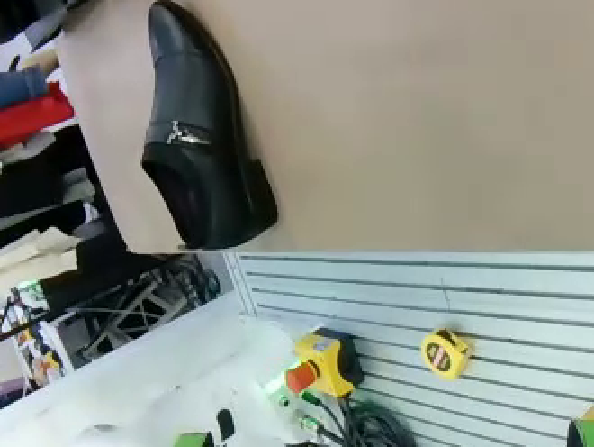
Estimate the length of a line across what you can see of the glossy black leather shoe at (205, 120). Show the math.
Real size ≈ 10.2 cm
Edge pixels: (145, 140), (239, 109)
Apparent size = √((239 - 145)² + (140 - 109)²) = 99 px
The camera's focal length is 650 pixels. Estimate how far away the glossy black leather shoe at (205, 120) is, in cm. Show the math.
Distance = focal length × real size / apparent size = 650 × 10.2 / 99 = 67.0 cm
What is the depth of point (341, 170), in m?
0.57
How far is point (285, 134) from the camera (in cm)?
61.4
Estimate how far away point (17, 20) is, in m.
0.81
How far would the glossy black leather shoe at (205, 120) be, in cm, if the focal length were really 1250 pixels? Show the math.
Distance = focal length × real size / apparent size = 1250 × 10.2 / 99 = 128.8 cm
